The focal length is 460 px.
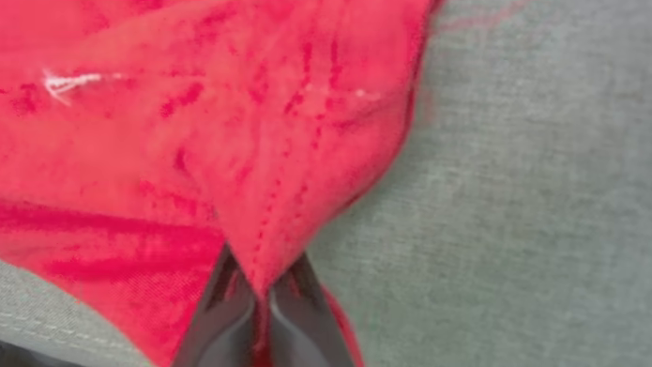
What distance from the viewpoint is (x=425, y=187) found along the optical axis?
11.3cm

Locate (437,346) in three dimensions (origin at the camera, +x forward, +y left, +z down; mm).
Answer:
(114, -27, 40)

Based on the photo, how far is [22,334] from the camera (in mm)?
155

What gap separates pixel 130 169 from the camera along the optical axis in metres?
0.12

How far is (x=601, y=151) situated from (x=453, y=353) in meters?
0.06

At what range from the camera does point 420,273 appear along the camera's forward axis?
4.48 inches

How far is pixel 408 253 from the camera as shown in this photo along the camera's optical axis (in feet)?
0.38

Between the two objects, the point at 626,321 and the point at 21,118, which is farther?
the point at 21,118

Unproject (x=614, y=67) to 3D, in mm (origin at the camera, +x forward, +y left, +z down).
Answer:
(108, -61, -25)

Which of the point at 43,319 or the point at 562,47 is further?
the point at 43,319

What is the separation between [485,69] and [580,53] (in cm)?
1.9

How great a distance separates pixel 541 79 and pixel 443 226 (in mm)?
39

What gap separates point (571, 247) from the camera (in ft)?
0.36

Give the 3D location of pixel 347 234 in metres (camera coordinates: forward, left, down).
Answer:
(0.120, -0.005, 0.013)

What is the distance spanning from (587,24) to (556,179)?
34 mm

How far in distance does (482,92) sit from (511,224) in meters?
0.03

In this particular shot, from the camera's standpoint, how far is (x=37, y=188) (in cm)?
13.1

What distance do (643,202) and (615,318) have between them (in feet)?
0.09

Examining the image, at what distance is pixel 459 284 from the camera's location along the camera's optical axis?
112 mm

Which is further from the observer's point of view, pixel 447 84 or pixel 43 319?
pixel 43 319

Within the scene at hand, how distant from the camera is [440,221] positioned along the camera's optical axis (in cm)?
11.3
